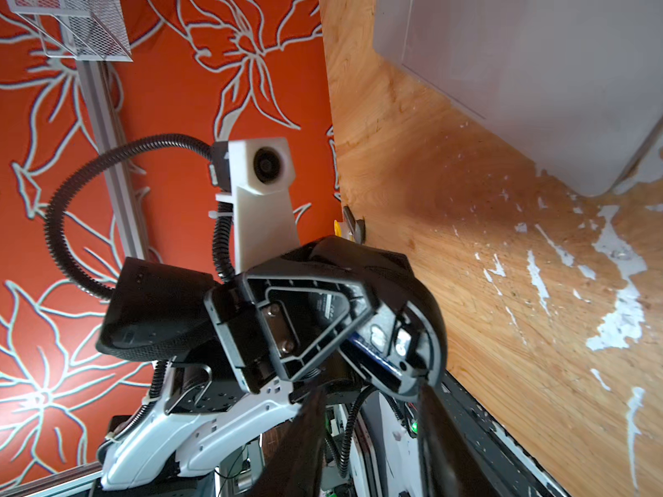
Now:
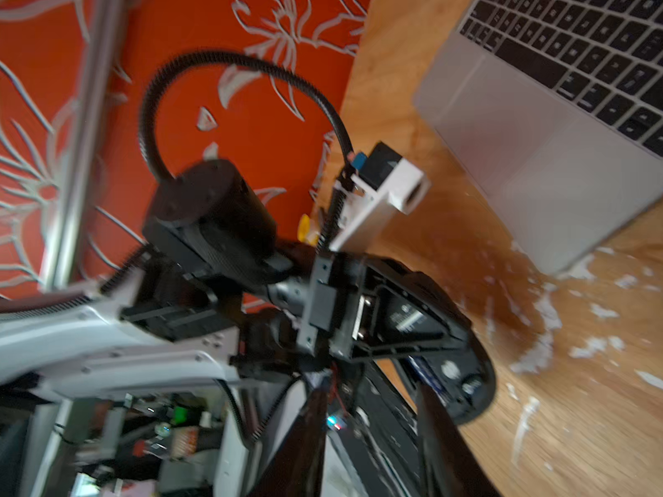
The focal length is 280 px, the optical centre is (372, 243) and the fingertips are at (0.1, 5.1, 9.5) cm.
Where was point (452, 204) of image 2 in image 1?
[451, 145]
